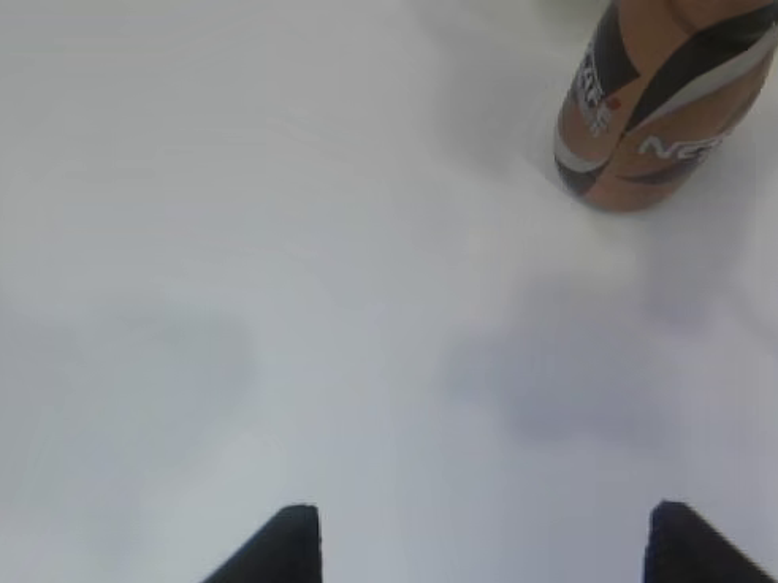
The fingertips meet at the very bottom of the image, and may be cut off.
> gripper has to go left to reach the brown coffee bottle? (Y/N)
N
> Along the approach axis, how far is the brown coffee bottle ahead of the jaws in cm? Just the number.
14.7
> In this wrist-cam shot, should you move up or down to point straight at the brown coffee bottle?
up
